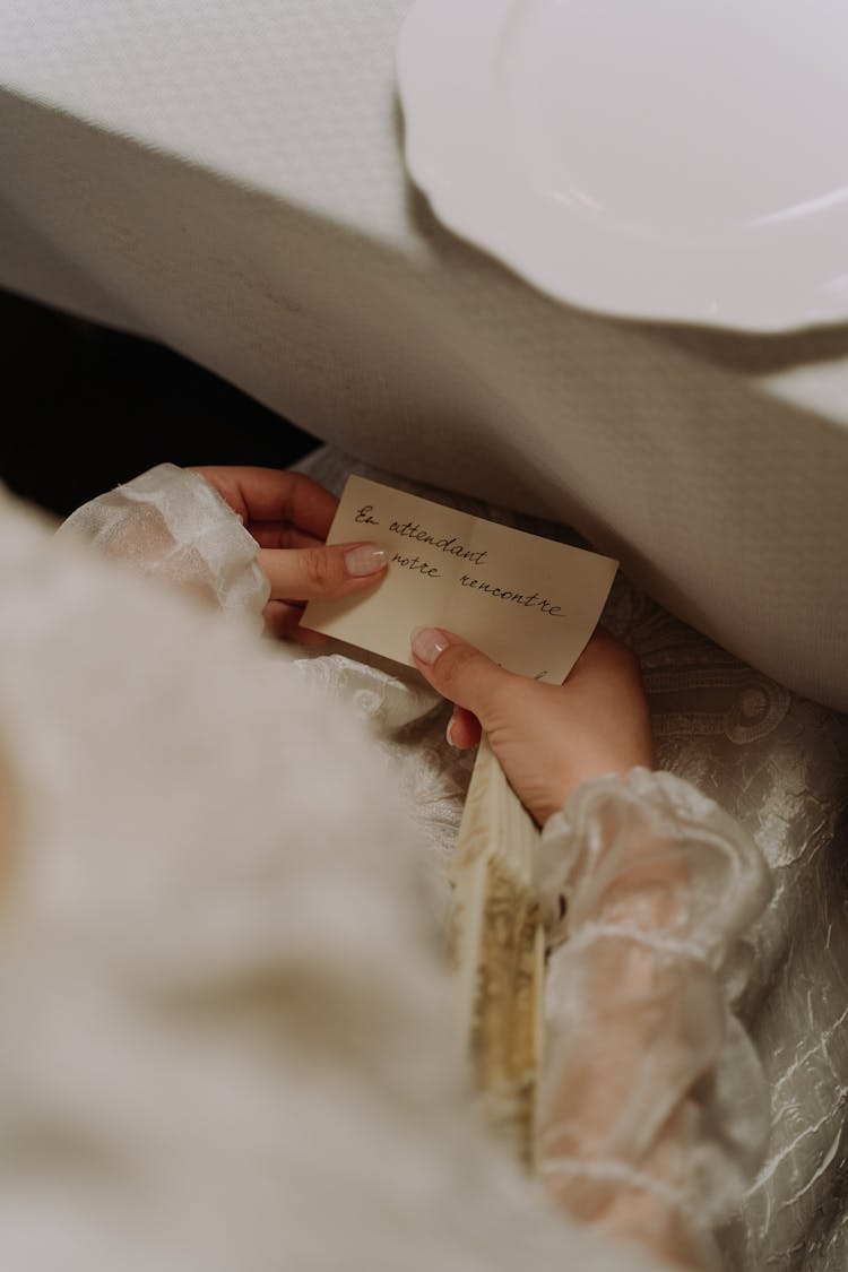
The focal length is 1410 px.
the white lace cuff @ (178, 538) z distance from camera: 0.447 meters.
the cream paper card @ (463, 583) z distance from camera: 0.464 meters.
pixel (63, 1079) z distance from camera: 0.265 meters.
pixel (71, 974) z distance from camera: 0.269 meters.
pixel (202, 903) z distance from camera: 0.271 meters.
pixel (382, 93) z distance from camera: 0.387 meters.
